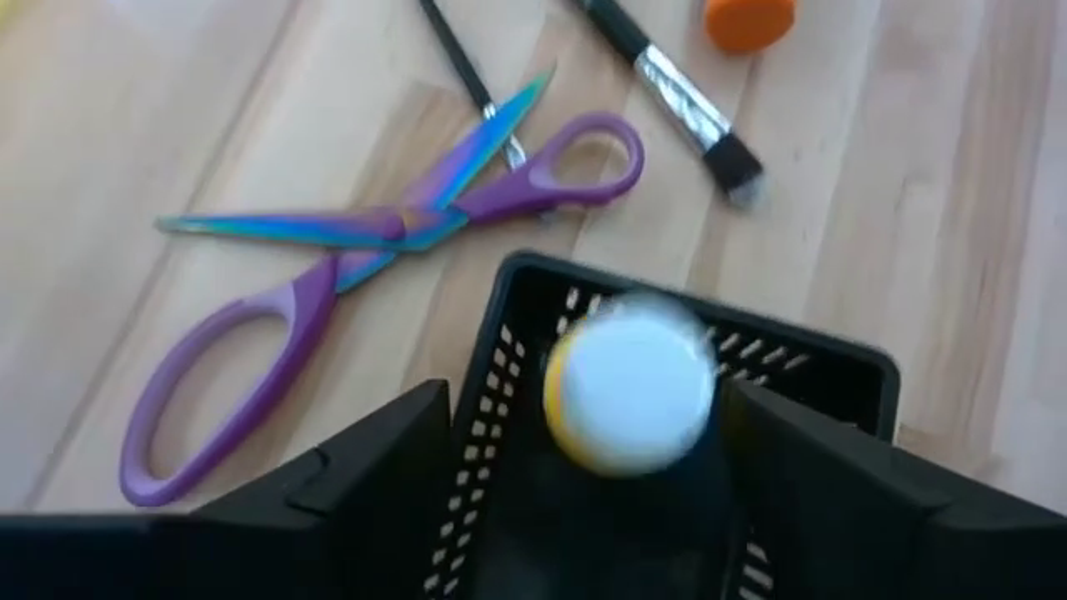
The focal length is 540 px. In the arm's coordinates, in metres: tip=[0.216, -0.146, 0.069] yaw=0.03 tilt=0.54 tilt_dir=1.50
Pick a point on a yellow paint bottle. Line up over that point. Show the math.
Yellow paint bottle: pixel (629, 384)
Spot straight below the gripper: (588, 398)
Offset right in the picture ≈ 0.004 m
Offset up in the picture ≈ 0.002 m
Picture right, in the arm's axes = (cos(yaw), sin(yaw)) = (cos(0.03), sin(0.03)) = (1.000, 0.030)
Picture up, in the arm's axes = (-sin(yaw), cos(yaw)) = (-0.030, 1.000)
Move = offset right · picture right + offset up · picture up = 0.004 · (1.000, 0.030) + 0.002 · (-0.030, 1.000) = (0.004, 0.002) m
Target = tip + move = (0.216, -0.146) + (0.004, 0.002) = (0.220, -0.144) m
Length of the move = √(0.004² + 0.002²) = 0.004 m
Already lined up (within 0.02 m)? 0.004 < 0.02, so yes
